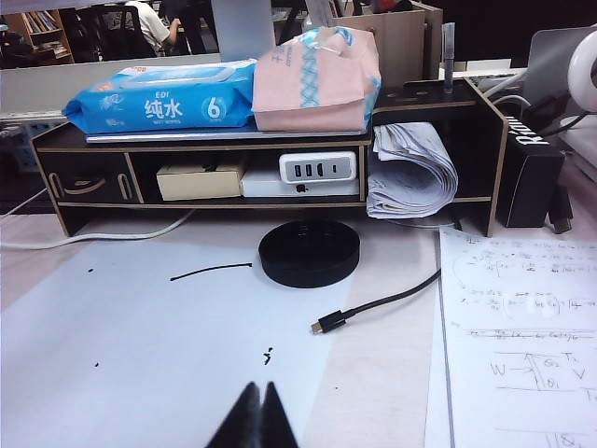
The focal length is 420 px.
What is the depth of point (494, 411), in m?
0.260
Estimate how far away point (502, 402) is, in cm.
26.5
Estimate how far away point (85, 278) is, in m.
0.428
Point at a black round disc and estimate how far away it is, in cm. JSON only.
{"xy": [309, 253], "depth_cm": 41.7}
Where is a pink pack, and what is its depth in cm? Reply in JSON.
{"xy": [317, 79], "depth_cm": 39.8}
